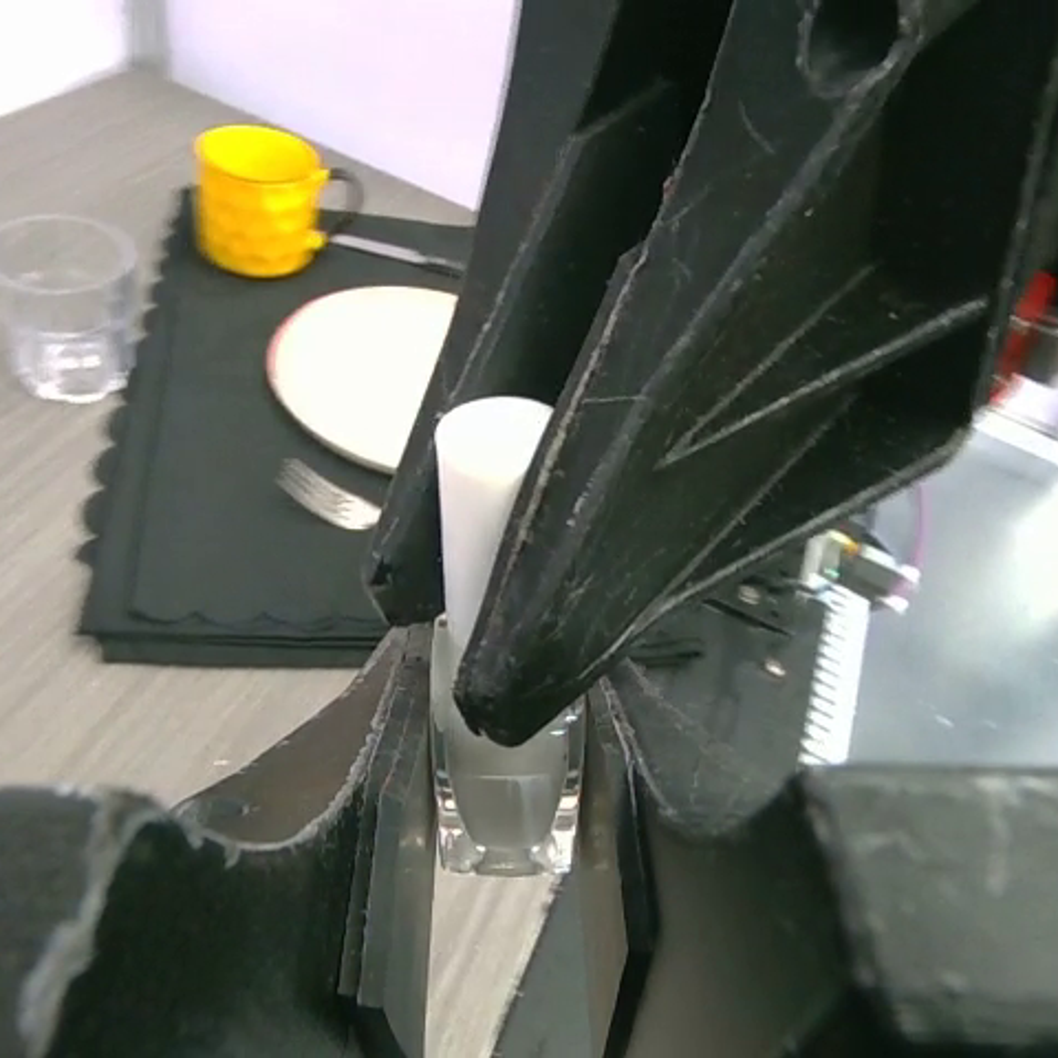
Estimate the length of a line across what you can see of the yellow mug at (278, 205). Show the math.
Actual span ≈ 11.1 cm
Edges: (278, 131), (278, 276)
Apparent span = 276 - 131 = 145 px
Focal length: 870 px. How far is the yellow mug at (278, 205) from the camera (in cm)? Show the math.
Distance = focal length * actual span / apparent span = 870 * 11.1 / 145 = 66.6 cm
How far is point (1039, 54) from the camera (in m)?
0.074
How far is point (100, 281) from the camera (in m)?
0.551
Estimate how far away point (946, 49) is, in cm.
7.5
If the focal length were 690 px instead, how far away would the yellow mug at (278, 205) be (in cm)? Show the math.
Distance = focal length * actual span / apparent span = 690 * 11.1 / 145 = 52.8 cm
